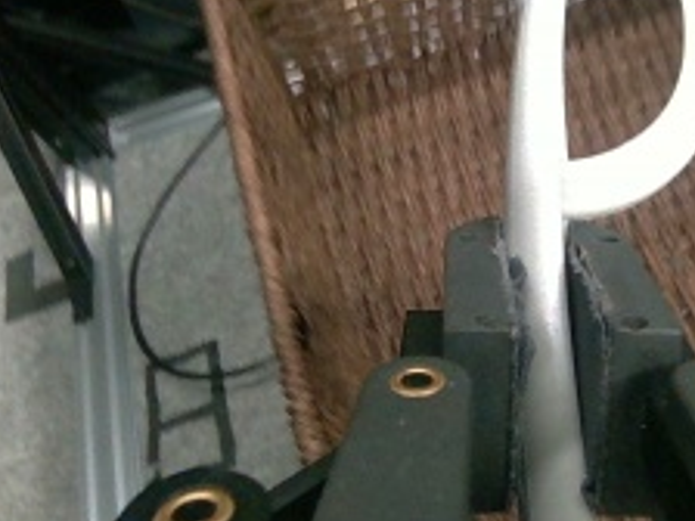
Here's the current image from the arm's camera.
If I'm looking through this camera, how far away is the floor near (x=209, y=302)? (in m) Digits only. 1.172
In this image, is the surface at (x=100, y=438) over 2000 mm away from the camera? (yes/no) No.
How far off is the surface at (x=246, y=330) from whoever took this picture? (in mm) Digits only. 1127
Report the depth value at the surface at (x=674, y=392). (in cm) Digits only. 6.6
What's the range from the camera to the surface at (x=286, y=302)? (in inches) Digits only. 6.9
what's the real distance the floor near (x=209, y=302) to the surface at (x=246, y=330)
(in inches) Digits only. 3.5
